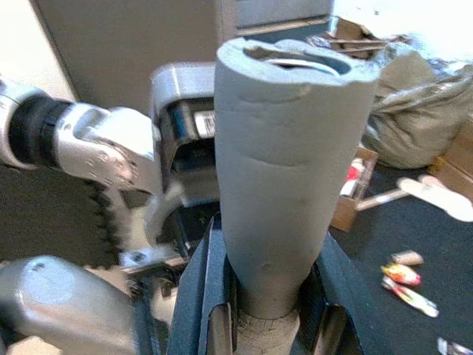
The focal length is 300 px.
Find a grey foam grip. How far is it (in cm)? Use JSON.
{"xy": [291, 123], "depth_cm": 5.2}
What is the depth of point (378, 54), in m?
1.282
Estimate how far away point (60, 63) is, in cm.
92.5
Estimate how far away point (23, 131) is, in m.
0.268
